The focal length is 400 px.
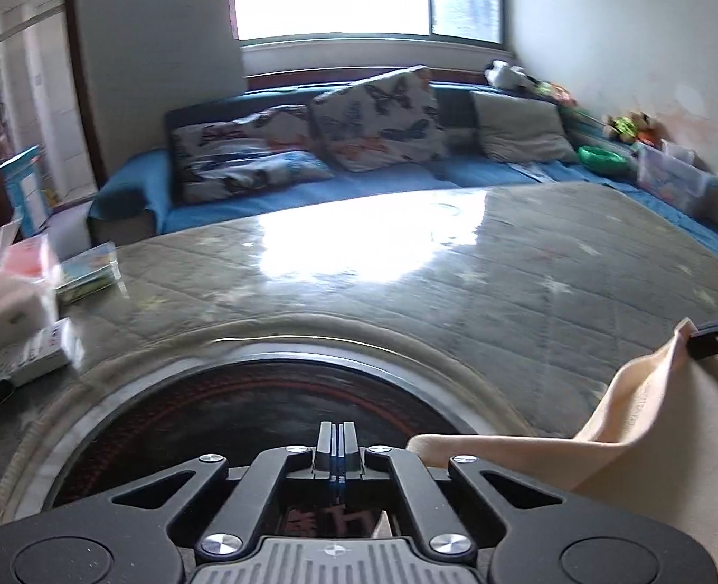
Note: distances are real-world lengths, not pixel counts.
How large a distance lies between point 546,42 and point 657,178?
148.9 centimetres

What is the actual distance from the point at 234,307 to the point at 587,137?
2.497 meters

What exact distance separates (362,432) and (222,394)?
9.1 centimetres

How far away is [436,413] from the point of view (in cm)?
21.0

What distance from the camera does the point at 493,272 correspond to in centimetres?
32.9

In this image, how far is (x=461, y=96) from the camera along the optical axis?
6.434 feet

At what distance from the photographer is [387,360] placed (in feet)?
0.808

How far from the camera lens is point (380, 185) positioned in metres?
1.549

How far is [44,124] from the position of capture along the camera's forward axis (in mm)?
2882

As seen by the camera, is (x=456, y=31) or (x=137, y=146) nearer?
(x=137, y=146)

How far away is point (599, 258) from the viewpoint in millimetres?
357

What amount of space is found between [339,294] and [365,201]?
20.1 cm

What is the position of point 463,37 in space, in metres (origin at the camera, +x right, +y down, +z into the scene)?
(0.856, -2.068, 2.600)

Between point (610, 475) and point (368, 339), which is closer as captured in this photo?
point (610, 475)

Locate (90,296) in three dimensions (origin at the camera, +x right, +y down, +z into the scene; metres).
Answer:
(-0.263, -0.003, 0.321)

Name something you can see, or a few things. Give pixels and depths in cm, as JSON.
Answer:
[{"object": "dark round hotplate", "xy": [228, 414], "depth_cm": 21.3}]

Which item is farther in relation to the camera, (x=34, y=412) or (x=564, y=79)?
(x=564, y=79)

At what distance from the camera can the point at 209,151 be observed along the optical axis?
1.592m
